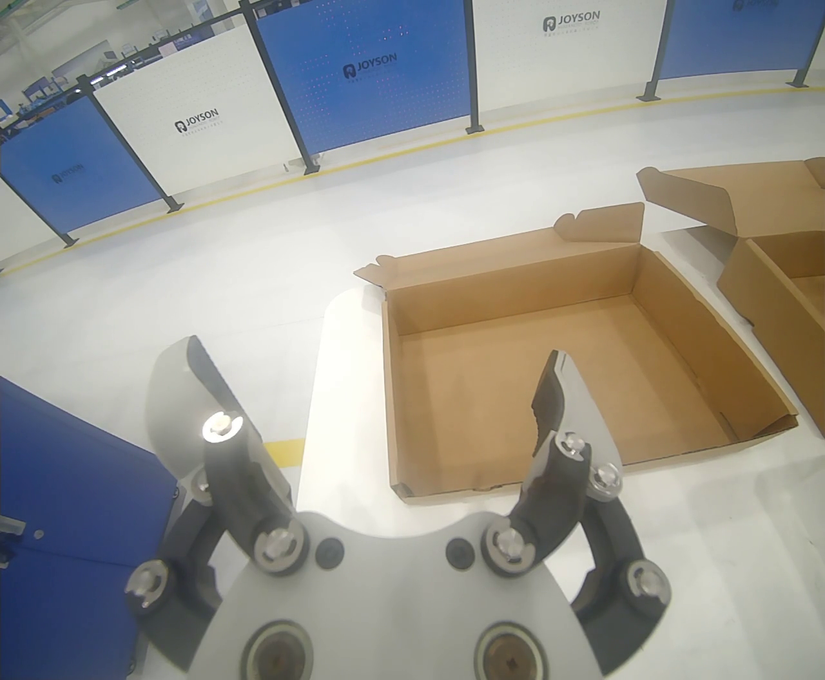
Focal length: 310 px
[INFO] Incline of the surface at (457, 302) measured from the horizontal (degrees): 72
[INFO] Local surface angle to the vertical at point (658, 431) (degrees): 89
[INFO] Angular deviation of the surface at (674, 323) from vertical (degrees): 2
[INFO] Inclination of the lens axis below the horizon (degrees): 49
